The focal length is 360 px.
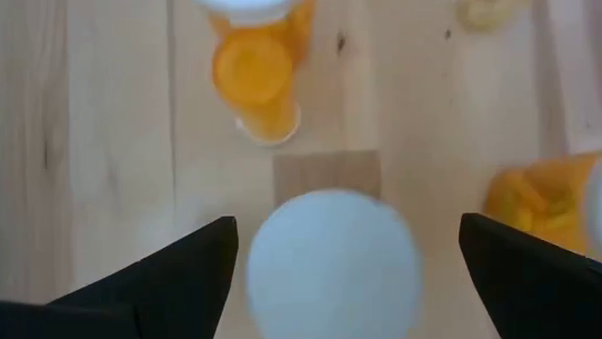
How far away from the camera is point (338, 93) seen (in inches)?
6.46

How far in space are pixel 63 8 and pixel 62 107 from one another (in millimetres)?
46

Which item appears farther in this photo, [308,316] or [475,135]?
[475,135]

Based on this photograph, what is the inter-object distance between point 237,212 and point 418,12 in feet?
0.409

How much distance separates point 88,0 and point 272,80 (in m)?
0.124

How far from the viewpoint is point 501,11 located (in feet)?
0.486

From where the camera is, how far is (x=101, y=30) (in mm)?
165

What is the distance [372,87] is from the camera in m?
0.164

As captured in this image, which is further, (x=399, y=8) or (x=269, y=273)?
(x=399, y=8)

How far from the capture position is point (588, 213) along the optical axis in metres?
0.096

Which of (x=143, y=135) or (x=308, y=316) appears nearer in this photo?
(x=308, y=316)

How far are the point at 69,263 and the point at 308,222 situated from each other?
129mm

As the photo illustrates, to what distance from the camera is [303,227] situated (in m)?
0.090

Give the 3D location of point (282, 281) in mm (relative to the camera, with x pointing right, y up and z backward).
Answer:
(-4, -27, -88)

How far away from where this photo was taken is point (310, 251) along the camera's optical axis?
8.9 centimetres

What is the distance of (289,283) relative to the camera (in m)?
0.088

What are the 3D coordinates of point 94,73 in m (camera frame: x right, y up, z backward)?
(-0.093, 0.043, -0.164)
